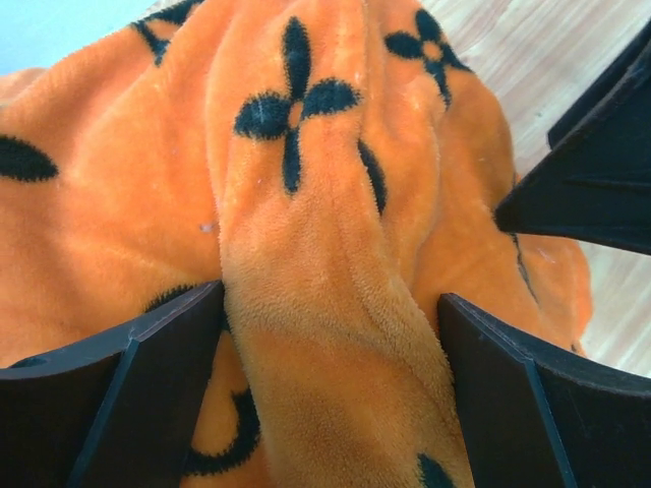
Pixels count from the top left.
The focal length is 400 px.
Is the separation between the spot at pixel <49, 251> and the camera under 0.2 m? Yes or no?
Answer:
Yes.
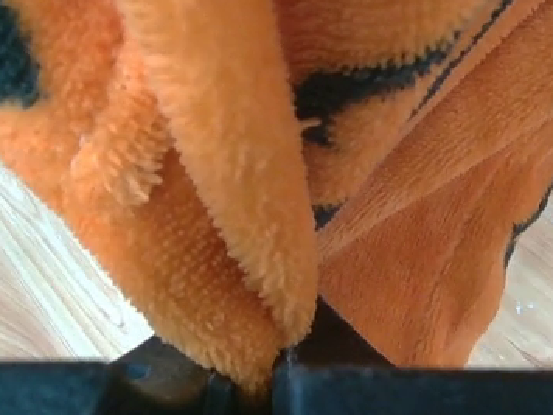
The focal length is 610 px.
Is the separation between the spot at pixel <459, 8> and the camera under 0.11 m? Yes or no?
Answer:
Yes.
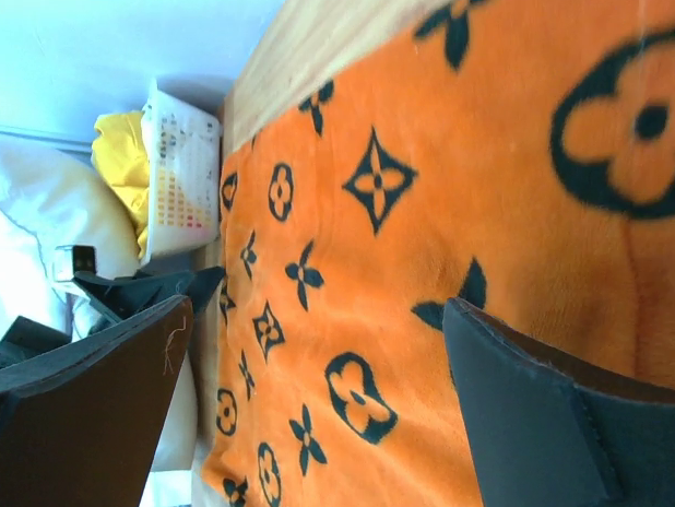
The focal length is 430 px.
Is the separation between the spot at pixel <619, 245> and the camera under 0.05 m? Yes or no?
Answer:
No.
